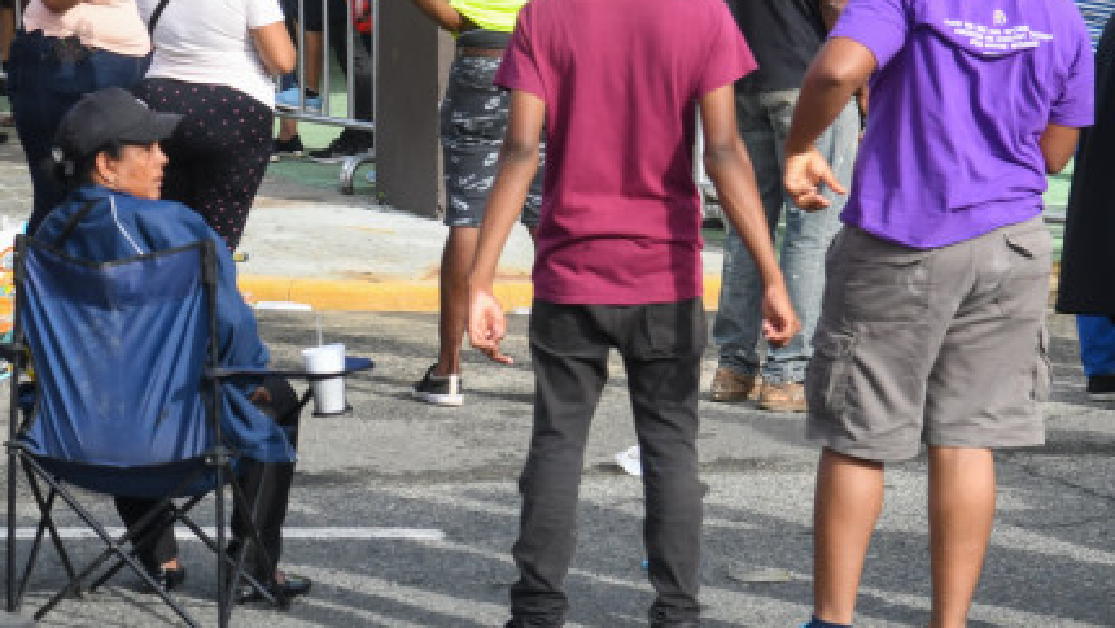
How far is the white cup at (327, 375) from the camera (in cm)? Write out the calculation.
Edges: (322, 344), (334, 416)
Physical span: about 18.0 cm
Apparent span = sqrt((334 - 322)^2 + (416 - 344)^2) = 73 px
Focal length: about 4530 px
Depth = focal length * physical span / apparent span = 4530 * 18.0 / 73 = 1117.0 cm
